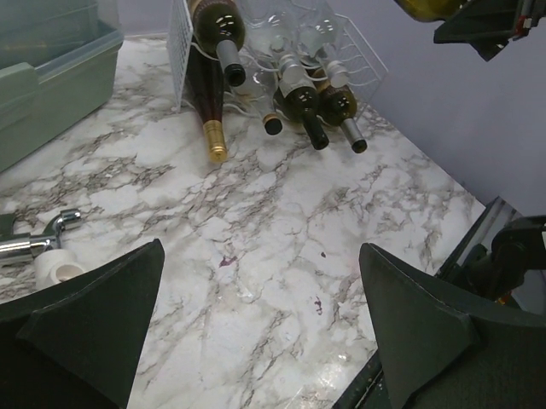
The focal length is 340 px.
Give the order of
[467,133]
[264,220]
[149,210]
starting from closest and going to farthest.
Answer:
1. [149,210]
2. [264,220]
3. [467,133]

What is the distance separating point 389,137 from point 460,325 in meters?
0.767

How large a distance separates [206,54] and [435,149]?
1.970 ft

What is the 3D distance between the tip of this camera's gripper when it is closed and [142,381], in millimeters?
261

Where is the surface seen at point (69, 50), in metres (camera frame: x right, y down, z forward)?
(-0.248, -0.190, 0.397)

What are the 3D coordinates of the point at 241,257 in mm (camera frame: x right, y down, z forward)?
(-45, 65, 446)

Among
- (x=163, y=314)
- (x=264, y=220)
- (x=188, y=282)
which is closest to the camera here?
(x=163, y=314)

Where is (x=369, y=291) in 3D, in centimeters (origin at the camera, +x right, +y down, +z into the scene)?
(3.8, 3.4, 13.6)

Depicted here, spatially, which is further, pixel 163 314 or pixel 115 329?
pixel 163 314

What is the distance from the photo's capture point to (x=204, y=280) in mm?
408

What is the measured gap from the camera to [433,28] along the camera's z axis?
723 millimetres

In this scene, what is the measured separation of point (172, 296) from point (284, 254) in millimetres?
163

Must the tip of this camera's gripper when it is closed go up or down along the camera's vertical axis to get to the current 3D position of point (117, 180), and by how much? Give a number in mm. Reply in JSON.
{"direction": "up", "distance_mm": 57}

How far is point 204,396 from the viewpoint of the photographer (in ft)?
1.096

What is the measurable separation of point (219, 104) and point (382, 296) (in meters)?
0.489

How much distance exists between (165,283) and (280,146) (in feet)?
1.094

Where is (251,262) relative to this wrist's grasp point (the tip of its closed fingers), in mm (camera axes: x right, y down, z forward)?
(-26, 53, 297)

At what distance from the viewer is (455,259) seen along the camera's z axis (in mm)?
599

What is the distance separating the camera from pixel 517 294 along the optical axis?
0.597 meters

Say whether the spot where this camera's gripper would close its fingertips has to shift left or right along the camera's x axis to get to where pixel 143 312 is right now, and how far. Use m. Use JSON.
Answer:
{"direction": "left", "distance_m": 0.044}

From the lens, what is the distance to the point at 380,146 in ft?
2.427

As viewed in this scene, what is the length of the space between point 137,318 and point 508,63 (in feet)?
2.694

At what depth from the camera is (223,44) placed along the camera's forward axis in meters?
0.454

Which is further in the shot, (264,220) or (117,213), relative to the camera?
(264,220)

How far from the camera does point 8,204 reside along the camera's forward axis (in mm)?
380

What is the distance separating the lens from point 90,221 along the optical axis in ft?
1.321

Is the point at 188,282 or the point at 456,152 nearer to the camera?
the point at 188,282
